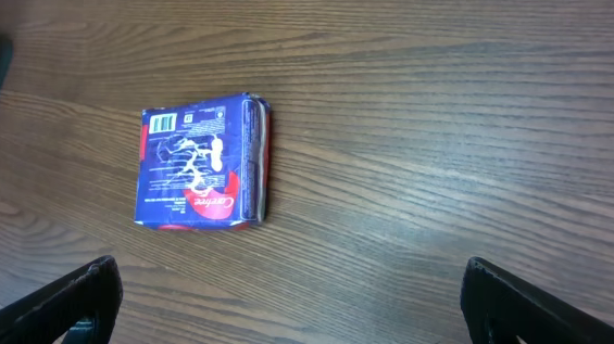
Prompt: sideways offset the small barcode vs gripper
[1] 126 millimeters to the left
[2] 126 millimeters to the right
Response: 1

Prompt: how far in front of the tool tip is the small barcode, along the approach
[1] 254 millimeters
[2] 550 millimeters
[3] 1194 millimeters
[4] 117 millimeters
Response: 1

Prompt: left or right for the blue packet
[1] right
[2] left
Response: 2

